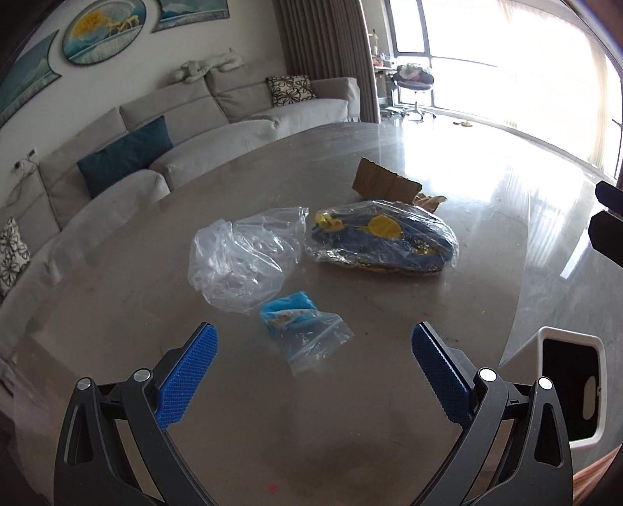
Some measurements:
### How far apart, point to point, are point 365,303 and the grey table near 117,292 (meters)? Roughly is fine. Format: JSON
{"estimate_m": 0.34}

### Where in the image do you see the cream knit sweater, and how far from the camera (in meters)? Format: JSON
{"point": null, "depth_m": null}

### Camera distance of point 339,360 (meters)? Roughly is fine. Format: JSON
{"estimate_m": 0.16}

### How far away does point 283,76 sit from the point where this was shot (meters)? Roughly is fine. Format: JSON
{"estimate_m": 1.62}

